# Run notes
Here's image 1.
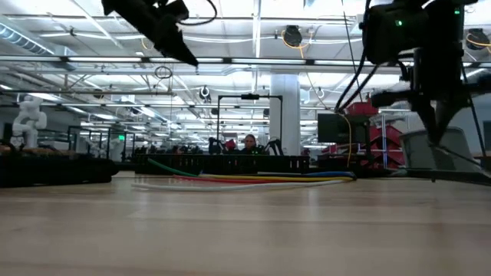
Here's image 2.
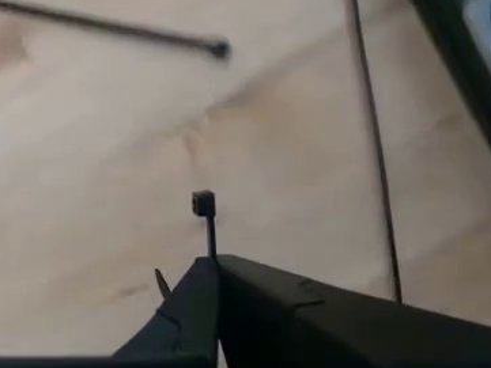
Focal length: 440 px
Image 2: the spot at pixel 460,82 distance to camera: 18.5 cm
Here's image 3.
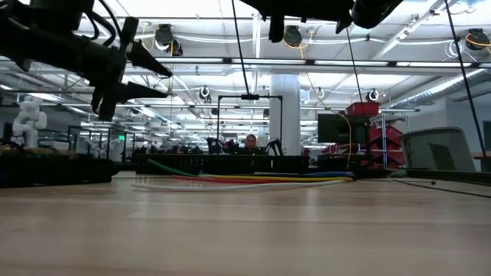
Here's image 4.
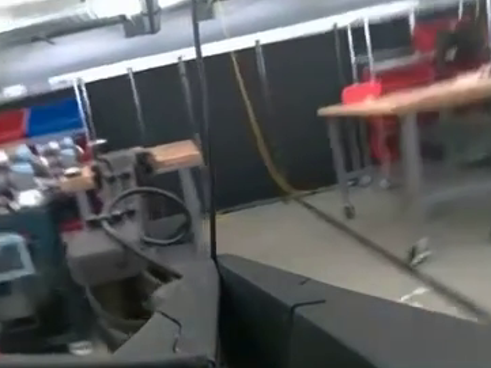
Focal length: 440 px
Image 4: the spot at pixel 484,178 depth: 315.7 cm
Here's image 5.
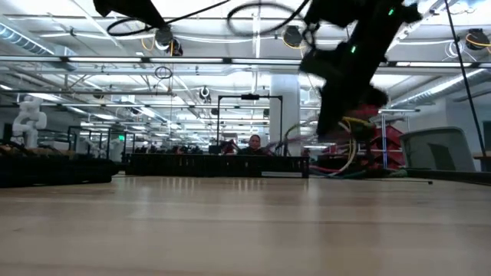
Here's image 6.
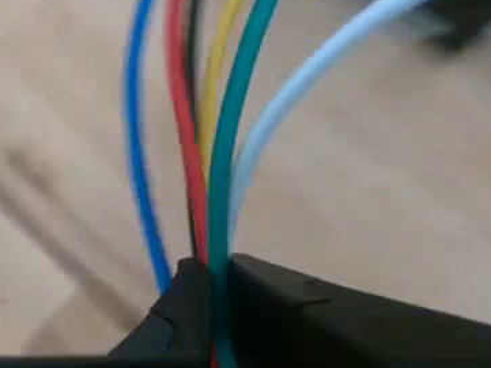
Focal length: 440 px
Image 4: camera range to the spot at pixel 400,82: 411.9 cm
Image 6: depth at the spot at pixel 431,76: 19.9 cm
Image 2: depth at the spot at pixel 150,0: 17.3 cm
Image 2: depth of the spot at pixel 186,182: 17.1 cm
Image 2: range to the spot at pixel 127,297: 16.5 cm
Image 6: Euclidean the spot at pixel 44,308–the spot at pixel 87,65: 10.6 cm
